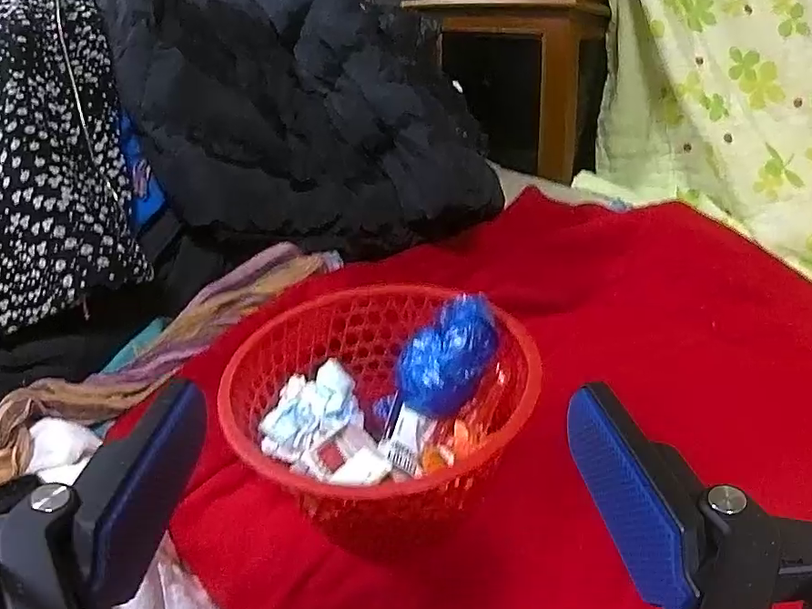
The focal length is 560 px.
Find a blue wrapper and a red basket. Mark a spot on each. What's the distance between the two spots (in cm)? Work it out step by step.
Blue wrapper: pixel (441, 366), depth ≈ 42.0 cm
Red basket: pixel (365, 325), depth ≈ 51.2 cm
Difference across the image ≈ 6.4 cm
Depth difference = 51.2 - 42.0 = 9.2 cm
Distance = √(difference across the image² + depth difference²) = √(6.4² + 9.2²) = 11.2 cm
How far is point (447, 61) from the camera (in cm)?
127.1
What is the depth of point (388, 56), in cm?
78.1
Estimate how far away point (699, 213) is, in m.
0.806
